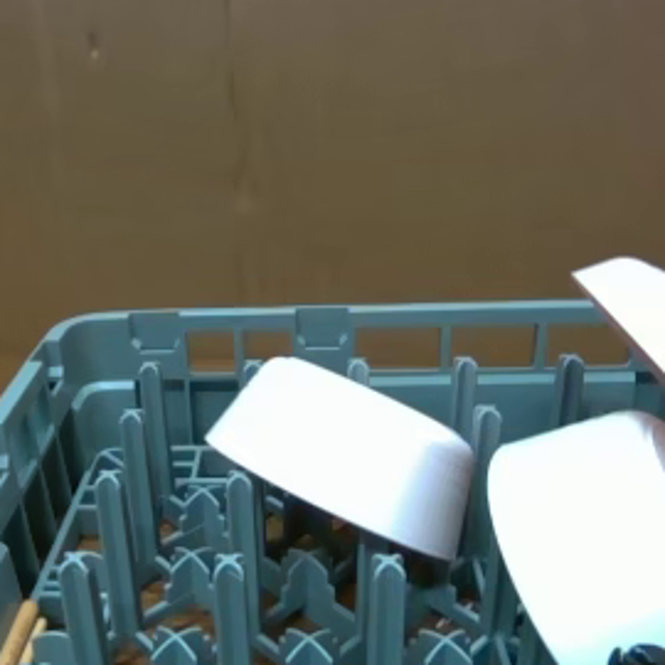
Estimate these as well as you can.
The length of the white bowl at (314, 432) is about 9.9 centimetres.
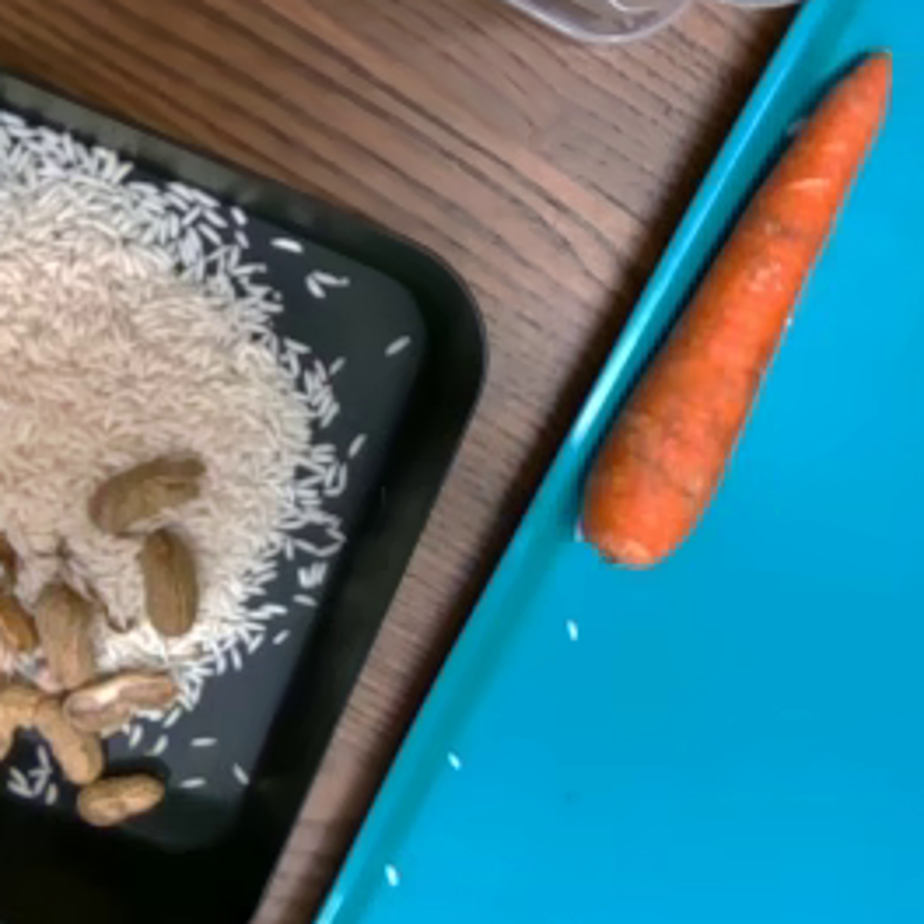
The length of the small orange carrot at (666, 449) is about 12.1 centimetres.
